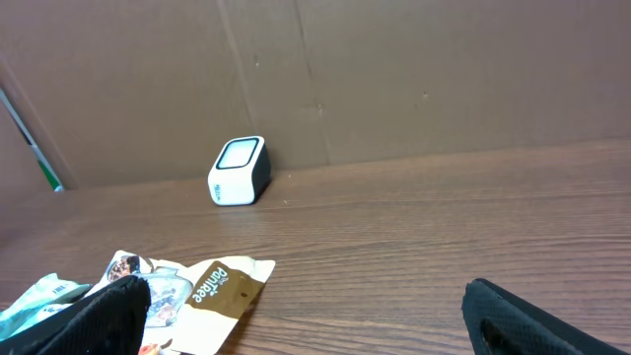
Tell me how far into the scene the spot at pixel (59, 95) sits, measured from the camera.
0.791 m

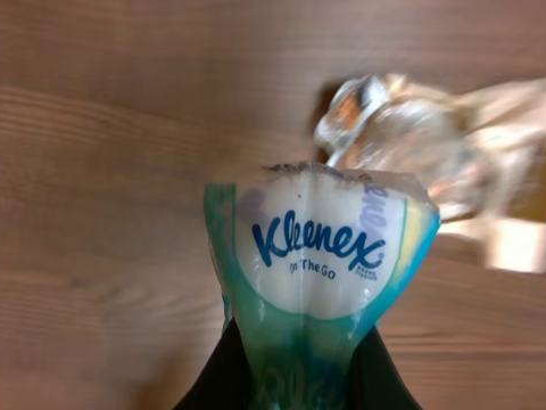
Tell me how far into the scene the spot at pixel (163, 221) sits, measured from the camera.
0.328 m

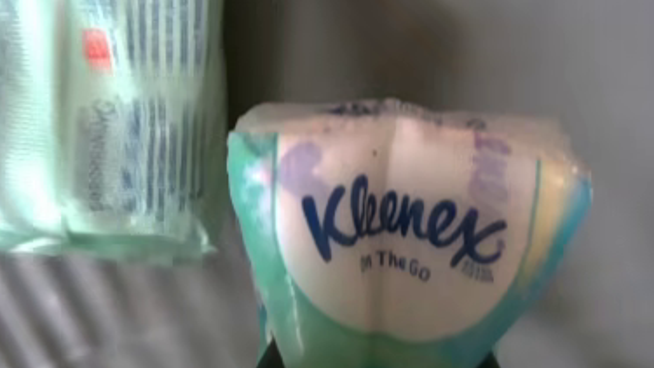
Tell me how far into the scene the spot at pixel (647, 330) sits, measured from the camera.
0.134 m

